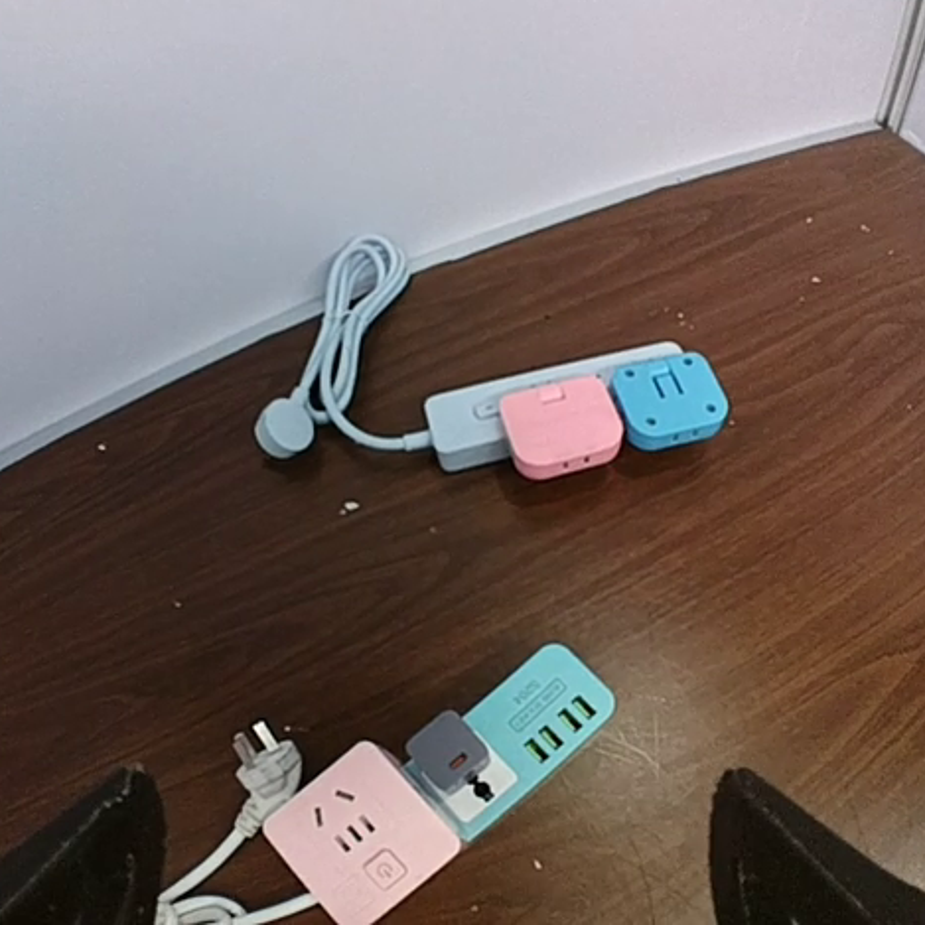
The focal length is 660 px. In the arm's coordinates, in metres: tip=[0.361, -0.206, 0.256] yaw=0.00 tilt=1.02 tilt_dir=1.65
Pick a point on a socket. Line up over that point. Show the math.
Socket: at (551, 707)
Where the gripper would land: (500, 848)
Offset right in the picture ≈ 0.027 m
Offset up in the picture ≈ 0.067 m
Picture right, in the arm's axes = (cos(yaw), sin(yaw)) = (cos(0.00), sin(0.00)) = (1.000, 0.000)
Picture up, in the arm's axes = (-sin(yaw), cos(yaw)) = (0.000, 1.000)
Move = offset right × picture right + offset up × picture up = 0.027 × (1.000, 0.000) + 0.067 × (0.000, 1.000) = (0.027, 0.067) m
Goal = tip + move = (0.361, -0.206) + (0.027, 0.067) = (0.388, -0.139) m
Distance to move = √(0.027² + 0.067²) = 0.072 m
Lined up to begin with (within 0.02 m)? 0.072 ≥ 0.02, so no
